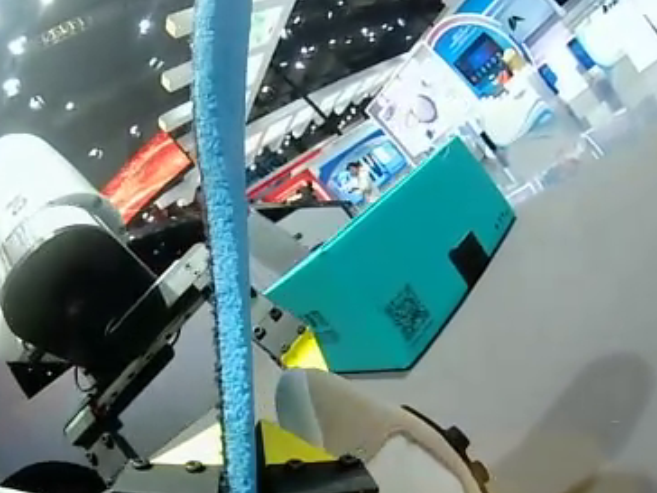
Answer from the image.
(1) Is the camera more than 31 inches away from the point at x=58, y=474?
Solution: yes
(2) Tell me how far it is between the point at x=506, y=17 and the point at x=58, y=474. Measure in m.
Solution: 7.57 meters
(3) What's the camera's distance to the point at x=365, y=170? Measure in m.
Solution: 7.65 meters
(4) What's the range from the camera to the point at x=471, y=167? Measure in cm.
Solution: 48 centimeters
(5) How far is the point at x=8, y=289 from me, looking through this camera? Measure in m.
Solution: 0.12 meters
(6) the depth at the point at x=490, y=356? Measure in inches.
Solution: 10 inches
